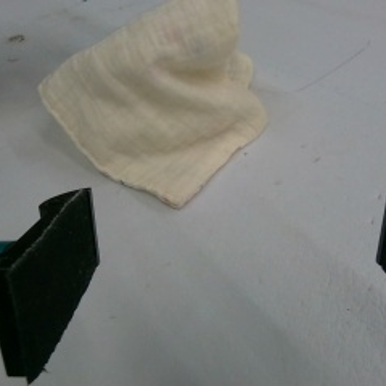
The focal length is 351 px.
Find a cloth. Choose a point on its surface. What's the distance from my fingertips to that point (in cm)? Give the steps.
Where the fingertips would meet: pixel (228, 212), depth: about 11.2 cm
Cloth: pixel (166, 113), depth: about 22.1 cm
Ahead = object depth - fingertip depth = 22.1 - 11.2 = 10.9 cm
Right of the fingertips: about -3.0 cm
Down from the fingertips: about -5.7 cm
Straight-line distance = sqrt(ahead^2 + right^2 + down^2) = sqrt(10.9^2 + (-3.0)^2 + (-5.7)^2) = 12.7 cm
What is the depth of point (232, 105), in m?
0.23
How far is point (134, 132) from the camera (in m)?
0.22
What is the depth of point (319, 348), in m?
0.14
